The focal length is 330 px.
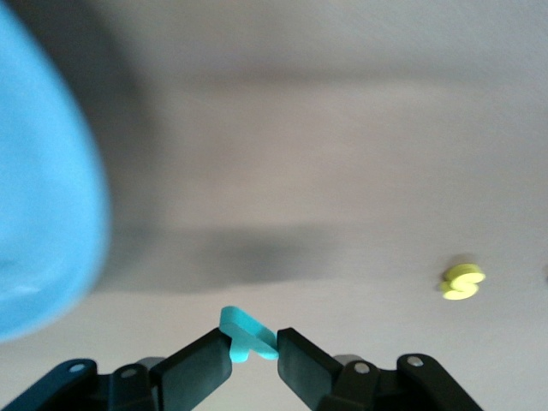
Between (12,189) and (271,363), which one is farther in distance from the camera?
(271,363)

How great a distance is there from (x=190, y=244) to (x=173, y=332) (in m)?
0.08

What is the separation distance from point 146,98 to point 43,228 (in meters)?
0.08

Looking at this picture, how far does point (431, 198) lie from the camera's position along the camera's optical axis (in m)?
0.17

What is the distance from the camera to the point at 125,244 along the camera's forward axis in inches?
6.54

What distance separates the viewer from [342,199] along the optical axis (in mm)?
163

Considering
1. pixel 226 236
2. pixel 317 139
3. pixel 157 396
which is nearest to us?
pixel 157 396

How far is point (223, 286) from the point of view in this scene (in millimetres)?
192

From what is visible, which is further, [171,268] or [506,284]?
[506,284]

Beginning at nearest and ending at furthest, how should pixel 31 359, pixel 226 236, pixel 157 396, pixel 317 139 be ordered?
pixel 157 396 < pixel 317 139 < pixel 226 236 < pixel 31 359

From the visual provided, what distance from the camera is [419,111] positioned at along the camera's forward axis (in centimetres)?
14.0

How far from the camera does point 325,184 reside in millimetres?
157

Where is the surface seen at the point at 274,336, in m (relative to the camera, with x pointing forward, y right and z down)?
(0.147, -0.001, 0.057)

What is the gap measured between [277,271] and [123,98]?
116mm

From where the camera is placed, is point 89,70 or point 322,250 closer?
point 89,70

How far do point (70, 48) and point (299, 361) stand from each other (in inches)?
5.31

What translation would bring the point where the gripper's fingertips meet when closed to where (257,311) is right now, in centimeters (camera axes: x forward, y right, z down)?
(4.4, -0.2, 0.2)

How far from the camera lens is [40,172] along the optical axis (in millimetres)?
131

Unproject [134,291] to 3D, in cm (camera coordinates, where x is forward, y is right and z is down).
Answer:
(18.7, -8.1, 4.7)

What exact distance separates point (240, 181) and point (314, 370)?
8.4cm

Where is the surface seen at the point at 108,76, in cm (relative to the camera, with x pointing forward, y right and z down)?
(12.0, -6.1, -4.8)

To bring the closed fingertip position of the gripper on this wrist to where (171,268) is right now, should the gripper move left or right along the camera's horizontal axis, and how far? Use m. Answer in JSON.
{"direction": "left", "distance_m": 0.046}

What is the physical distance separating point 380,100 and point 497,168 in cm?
7.4

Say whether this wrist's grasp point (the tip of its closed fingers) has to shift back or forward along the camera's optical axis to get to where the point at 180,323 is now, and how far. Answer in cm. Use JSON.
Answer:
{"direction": "forward", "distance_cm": 4.4}

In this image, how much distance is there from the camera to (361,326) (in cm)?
22.9

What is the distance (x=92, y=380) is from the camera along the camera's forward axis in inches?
4.11

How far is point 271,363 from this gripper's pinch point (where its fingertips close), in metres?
0.10
